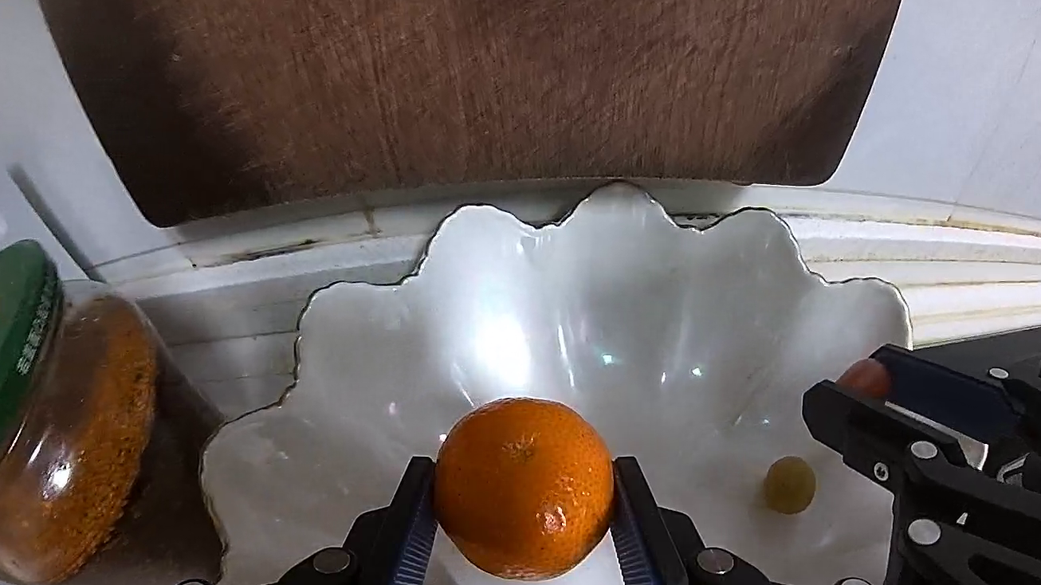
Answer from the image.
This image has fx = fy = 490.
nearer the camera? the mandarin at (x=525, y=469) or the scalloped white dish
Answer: mandarin
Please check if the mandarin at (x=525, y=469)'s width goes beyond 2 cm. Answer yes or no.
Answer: Yes.
